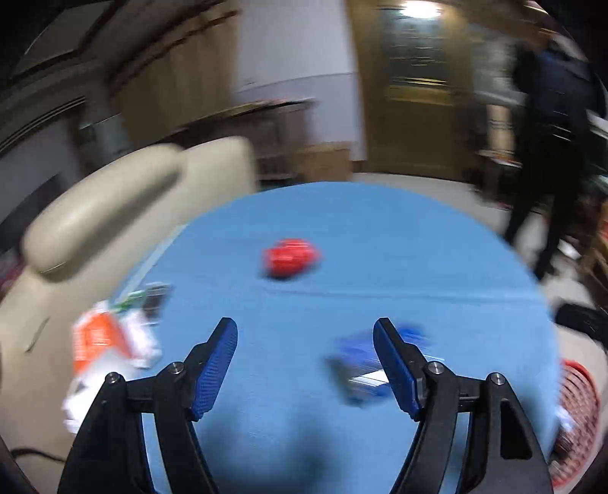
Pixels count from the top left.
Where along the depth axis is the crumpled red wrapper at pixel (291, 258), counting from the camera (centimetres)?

35.7

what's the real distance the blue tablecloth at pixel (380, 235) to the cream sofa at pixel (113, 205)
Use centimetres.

57.2

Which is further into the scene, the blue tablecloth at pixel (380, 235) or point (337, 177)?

point (337, 177)

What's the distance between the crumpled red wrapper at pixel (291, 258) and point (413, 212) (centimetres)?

31.5

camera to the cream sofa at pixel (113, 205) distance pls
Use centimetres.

37.7

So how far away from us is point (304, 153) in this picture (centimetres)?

200.1

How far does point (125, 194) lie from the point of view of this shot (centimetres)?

40.4

